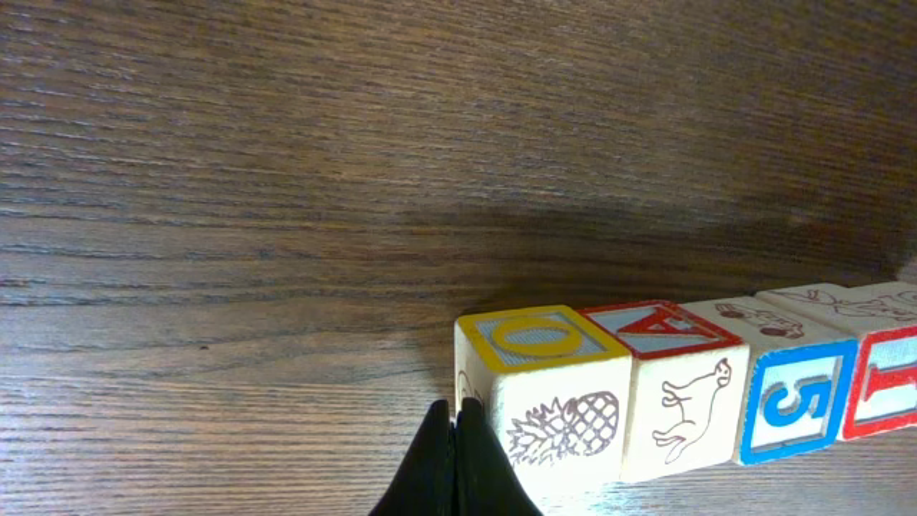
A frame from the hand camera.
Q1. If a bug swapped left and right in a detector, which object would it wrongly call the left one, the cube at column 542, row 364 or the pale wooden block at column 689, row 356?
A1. the pale wooden block

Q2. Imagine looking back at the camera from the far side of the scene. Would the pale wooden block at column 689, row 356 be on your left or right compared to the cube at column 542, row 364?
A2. left

